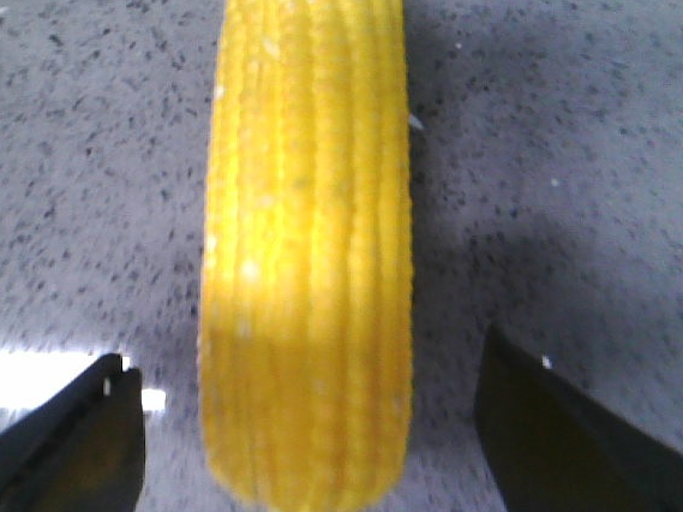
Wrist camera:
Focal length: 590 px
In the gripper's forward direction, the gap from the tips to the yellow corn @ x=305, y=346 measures 1 centimetre.
